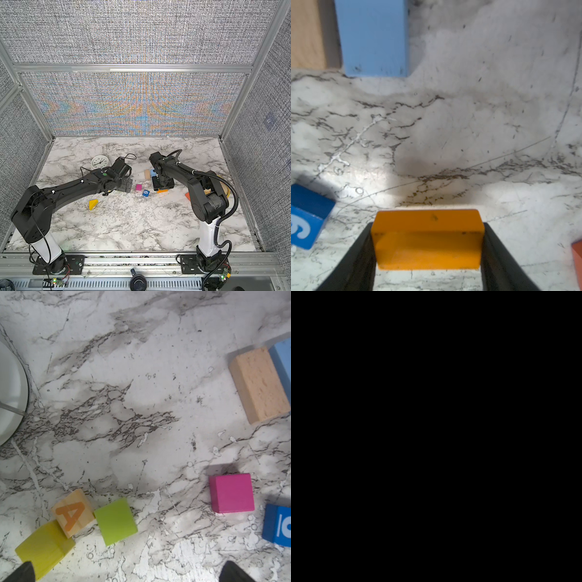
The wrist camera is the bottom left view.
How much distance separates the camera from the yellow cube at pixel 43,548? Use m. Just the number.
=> 0.151
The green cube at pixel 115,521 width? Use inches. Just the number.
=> 1.2
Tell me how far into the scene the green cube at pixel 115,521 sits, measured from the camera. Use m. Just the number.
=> 0.164
